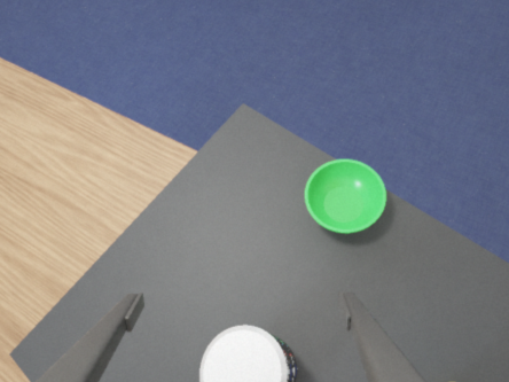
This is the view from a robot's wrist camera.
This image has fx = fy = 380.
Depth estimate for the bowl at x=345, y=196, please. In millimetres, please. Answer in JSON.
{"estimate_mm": 441}
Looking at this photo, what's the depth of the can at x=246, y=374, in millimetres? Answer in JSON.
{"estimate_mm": 272}
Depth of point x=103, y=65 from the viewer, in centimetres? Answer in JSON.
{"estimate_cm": 164.4}
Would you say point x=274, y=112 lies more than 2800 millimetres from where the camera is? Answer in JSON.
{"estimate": false}
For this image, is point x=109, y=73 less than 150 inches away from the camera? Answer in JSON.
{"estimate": true}
